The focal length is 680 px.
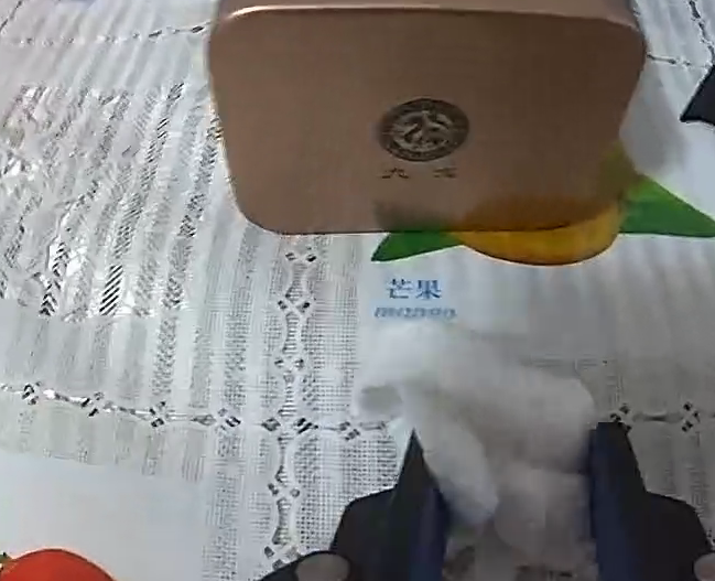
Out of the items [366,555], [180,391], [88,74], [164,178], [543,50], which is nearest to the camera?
[366,555]

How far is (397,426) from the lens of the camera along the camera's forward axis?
13.1 cm

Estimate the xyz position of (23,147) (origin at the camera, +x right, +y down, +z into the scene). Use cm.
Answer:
(-9.7, -3.8, 17.3)

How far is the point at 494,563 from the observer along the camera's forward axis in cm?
11.5

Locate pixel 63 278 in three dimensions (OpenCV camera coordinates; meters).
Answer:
(-0.071, -0.002, 0.150)

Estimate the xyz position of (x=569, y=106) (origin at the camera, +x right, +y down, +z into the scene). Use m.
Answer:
(0.040, -0.036, 0.122)

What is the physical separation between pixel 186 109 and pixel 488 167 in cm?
8.9

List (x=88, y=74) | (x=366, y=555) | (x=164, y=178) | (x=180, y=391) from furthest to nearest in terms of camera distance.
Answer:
(x=88, y=74) > (x=164, y=178) > (x=180, y=391) > (x=366, y=555)

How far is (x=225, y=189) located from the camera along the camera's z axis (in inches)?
6.44

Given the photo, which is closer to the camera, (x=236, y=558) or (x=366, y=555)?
(x=366, y=555)

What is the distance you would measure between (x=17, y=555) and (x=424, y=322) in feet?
0.329

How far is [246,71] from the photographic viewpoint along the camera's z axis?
4.57 inches

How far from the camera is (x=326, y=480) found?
0.126 metres

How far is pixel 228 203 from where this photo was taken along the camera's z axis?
0.161 m

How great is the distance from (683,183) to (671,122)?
0.023 metres

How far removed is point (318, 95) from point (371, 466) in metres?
0.070

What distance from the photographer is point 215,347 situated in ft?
0.463

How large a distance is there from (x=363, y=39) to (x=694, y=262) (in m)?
0.097

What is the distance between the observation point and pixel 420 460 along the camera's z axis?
108mm

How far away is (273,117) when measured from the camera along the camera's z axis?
0.126m

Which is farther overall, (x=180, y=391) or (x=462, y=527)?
(x=180, y=391)

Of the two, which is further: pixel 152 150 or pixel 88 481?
pixel 152 150

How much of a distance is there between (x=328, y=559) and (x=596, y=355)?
80mm
